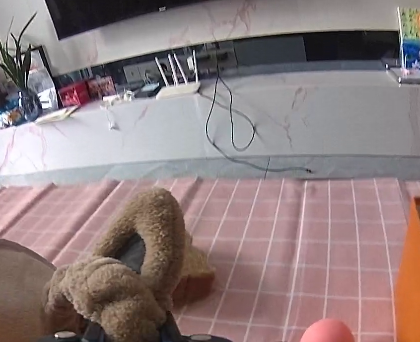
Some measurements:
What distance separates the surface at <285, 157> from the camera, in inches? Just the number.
63.3
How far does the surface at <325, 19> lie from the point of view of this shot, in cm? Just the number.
152.0
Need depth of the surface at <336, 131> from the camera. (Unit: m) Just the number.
1.491
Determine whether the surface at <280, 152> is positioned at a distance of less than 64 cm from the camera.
No.
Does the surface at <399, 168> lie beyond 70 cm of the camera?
Yes.
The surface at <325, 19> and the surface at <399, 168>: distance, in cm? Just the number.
70.0
